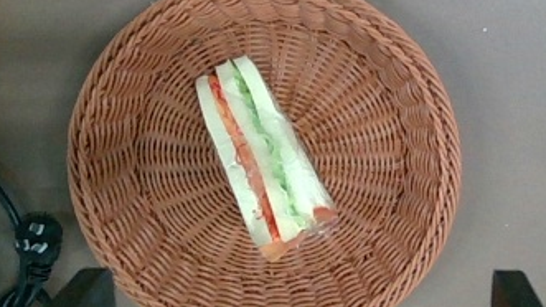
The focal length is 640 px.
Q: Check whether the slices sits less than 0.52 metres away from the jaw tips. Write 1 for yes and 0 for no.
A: 1
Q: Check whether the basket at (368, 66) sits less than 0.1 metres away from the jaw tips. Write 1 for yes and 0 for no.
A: 0
